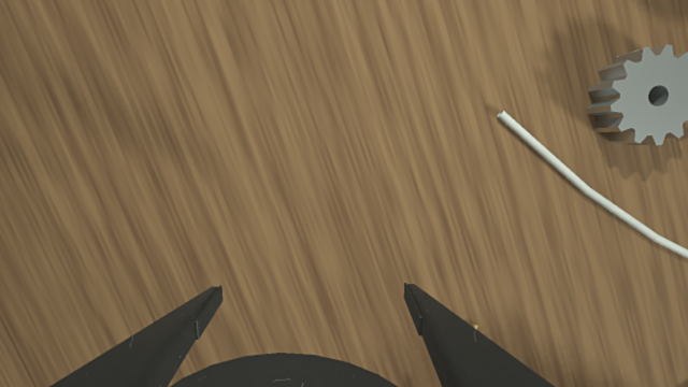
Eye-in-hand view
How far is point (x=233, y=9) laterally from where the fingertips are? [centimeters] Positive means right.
-4.5
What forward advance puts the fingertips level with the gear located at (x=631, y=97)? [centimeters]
4.5
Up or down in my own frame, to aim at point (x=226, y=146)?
up
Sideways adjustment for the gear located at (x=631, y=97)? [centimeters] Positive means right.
+17.0
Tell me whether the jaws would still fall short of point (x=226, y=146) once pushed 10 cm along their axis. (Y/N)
N
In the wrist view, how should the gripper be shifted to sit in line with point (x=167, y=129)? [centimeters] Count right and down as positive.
-8.6, -7.2
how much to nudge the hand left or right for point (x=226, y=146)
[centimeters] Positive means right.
-5.3
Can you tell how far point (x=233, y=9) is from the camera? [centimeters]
21.1
